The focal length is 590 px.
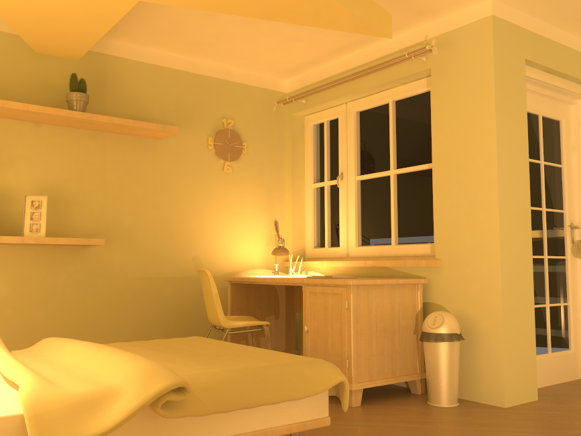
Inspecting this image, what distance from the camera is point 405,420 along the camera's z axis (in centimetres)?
311

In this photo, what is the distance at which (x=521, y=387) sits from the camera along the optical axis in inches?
139

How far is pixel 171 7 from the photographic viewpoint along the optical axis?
3.66m

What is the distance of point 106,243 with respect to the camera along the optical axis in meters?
4.08

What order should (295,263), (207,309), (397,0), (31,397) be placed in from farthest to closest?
1. (295,263)
2. (207,309)
3. (397,0)
4. (31,397)

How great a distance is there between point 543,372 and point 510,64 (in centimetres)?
203

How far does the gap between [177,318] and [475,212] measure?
2231 mm

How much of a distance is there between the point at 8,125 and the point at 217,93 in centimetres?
162

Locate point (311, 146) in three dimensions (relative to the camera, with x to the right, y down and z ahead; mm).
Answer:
(176, -609, 5078)

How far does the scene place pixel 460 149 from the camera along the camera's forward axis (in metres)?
3.73

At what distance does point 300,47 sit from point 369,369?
2.34m

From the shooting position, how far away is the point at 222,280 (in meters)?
4.64

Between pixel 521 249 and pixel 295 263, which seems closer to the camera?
pixel 521 249

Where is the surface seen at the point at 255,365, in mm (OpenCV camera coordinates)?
(-131, 553, 2232)

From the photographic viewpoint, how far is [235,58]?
15.0 ft

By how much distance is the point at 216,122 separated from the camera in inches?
185

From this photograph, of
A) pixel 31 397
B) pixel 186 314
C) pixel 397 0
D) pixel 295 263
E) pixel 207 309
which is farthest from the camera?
pixel 295 263

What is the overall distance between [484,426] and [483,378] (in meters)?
0.54

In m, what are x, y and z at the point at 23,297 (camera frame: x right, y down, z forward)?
(-1.70, 0.50, 3.72)

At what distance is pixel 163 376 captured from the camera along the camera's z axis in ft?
6.04

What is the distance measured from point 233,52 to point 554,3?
2.18 metres

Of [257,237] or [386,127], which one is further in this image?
[257,237]
